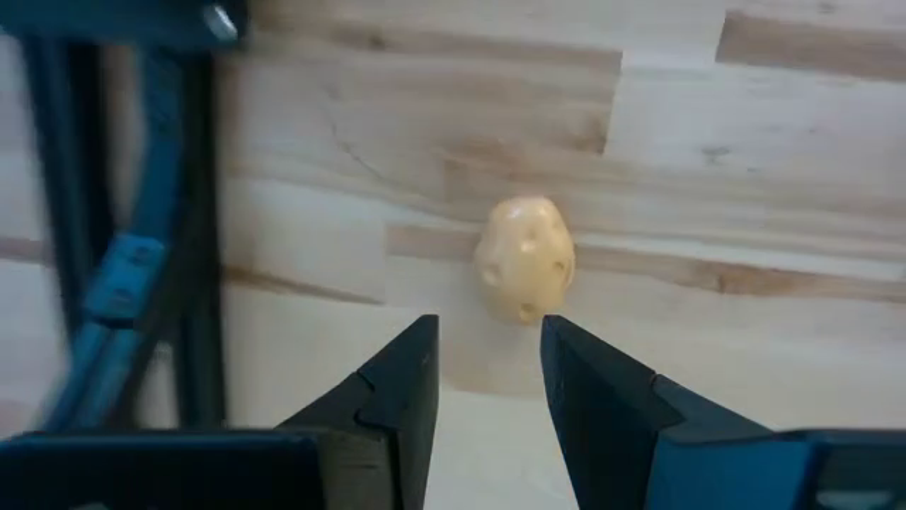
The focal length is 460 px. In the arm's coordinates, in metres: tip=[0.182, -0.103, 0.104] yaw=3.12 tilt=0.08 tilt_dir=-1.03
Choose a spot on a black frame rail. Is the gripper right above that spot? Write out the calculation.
Black frame rail: at (88, 156)
Spot straight below the gripper: (490, 244)
Error right in the picture ≈ -0.184 m
Error up in the picture ≈ 0.037 m
Picture right, in the arm's axes = (cos(yaw), sin(yaw)) = (cos(3.12), sin(3.12)) = (-1.000, 0.022)
Picture up, in the arm's axes = (-sin(yaw), cos(yaw)) = (-0.022, -1.000)
Move = error right * picture right + error up * picture up = -0.184 * (-1.000, 0.022) + 0.037 * (-0.022, -1.000) = (0.183, -0.041) m
New position = tip + move = (0.182, -0.103) + (0.183, -0.041) = (0.365, -0.144) m
Distance to move = sqrt(0.183^2 + (-0.041)^2) = 0.188 m
Lined up (within 0.02 m)? 0.188 >= 0.02, so no
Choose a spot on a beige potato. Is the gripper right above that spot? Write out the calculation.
Beige potato: at (524, 258)
Spot straight below the gripper: (490, 244)
Error right in the picture ≈ 0.014 m
Error up in the picture ≈ -0.004 m
Picture right, in the arm's axes = (cos(yaw), sin(yaw)) = (cos(3.12), sin(3.12)) = (-1.000, 0.022)
Picture up, in the arm's axes = (-sin(yaw), cos(yaw)) = (-0.022, -1.000)
Move = error right * picture right + error up * picture up = 0.014 * (-1.000, 0.022) + (-0.004) * (-0.022, -1.000) = (-0.014, 0.004) m
New position = tip + move = (0.182, -0.103) + (-0.014, 0.004) = (0.168, -0.099) m
Distance to move = sqrt((-0.014)^2 + 0.004^2) = 0.015 m
Lined up (within 0.02 m)? 0.015 < 0.02, so yes
